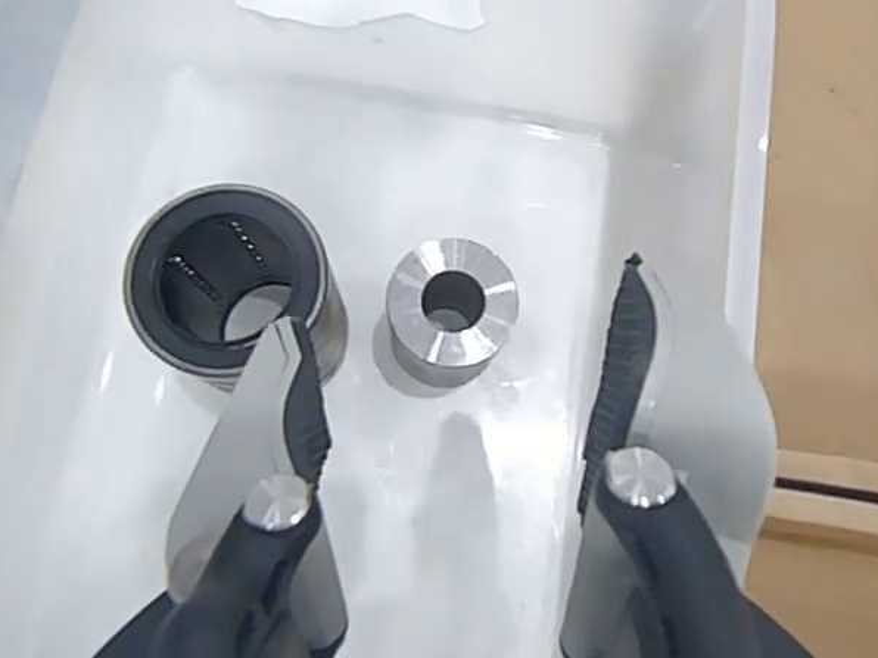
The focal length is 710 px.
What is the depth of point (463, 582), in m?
0.237
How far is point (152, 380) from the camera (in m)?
0.239
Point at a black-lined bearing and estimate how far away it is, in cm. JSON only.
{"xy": [217, 252], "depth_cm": 20.2}
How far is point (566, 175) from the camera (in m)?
0.271
